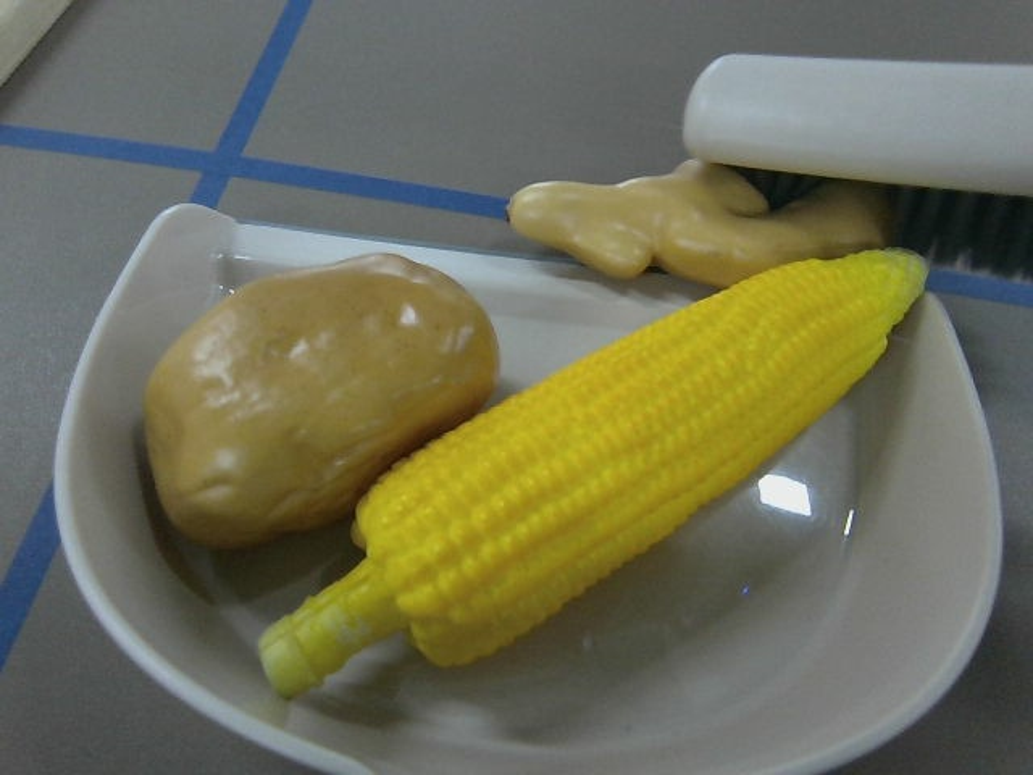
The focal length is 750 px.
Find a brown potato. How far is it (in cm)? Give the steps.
Position in the image: (320, 372)
Edge pixels: (163, 506), (446, 277)
Span in pixels = sqrt((446 - 163)**2 + (506 - 277)**2) = 364 px
True span ~ 8.7 cm
Distance = focal length * true span / span in pixels = 750 * 8.7 / 364 = 17.9 cm
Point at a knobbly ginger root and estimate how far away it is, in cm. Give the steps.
Position in the image: (698, 222)
Edge pixels: (508, 207), (888, 238)
Span in pixels = sqrt((888 - 508)**2 + (238 - 207)**2) = 381 px
True span ~ 12.0 cm
Distance = focal length * true span / span in pixels = 750 * 12.0 / 381 = 23.6 cm
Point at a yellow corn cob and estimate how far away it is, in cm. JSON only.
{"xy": [560, 483], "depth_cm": 16.7}
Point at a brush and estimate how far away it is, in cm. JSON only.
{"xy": [933, 129], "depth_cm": 18.8}
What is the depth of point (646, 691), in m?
0.191
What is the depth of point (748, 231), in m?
0.229
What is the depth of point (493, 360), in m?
0.191
